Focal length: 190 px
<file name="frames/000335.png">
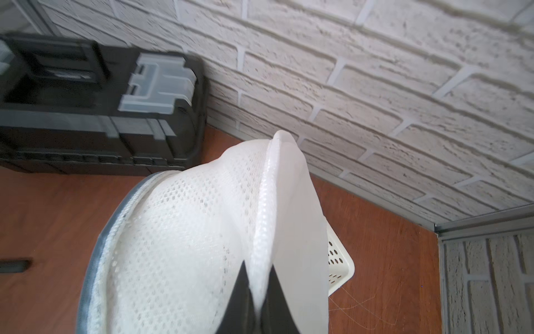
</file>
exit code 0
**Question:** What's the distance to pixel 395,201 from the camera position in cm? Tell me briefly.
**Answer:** Looks like 48.8 centimeters.

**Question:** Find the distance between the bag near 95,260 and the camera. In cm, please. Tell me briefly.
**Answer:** Depth: 9.9 centimeters.

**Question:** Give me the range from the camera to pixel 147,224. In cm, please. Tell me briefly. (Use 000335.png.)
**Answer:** 11.8 centimeters or so.

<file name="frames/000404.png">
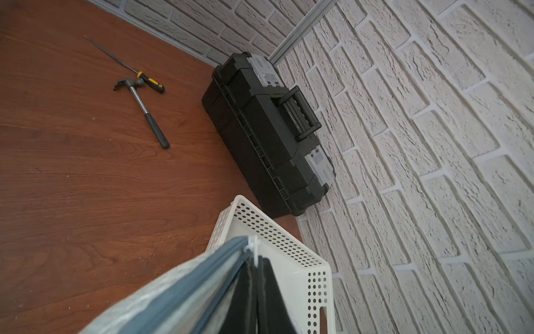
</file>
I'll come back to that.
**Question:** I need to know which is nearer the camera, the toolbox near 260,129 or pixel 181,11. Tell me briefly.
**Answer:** the toolbox near 260,129

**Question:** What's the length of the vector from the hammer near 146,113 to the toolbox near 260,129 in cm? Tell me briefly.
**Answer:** ~25.6 centimeters

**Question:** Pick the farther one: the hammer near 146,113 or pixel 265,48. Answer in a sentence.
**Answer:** Pixel 265,48 is farther.

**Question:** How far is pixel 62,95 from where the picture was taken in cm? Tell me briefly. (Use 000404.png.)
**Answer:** Close to 32.2 centimeters.

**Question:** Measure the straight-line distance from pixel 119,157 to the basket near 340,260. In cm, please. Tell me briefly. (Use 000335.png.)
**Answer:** Best guess: 43.9 centimeters.

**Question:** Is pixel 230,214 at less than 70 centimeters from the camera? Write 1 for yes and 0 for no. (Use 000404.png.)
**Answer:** 1

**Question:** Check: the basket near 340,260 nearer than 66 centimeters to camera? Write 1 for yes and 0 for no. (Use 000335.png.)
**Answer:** 1

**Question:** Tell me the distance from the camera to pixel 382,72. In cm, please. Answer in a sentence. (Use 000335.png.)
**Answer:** That's 27.2 centimeters.

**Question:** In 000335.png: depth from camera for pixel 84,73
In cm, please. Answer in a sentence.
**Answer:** Its depth is about 30.7 centimeters.

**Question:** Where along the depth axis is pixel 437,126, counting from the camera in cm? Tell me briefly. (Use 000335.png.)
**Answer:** 30.2 centimeters from the camera.

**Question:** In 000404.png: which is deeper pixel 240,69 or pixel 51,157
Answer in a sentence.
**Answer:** My answer is pixel 240,69.

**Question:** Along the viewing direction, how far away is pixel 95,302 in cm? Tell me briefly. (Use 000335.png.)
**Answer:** Roughly 8.9 centimeters.

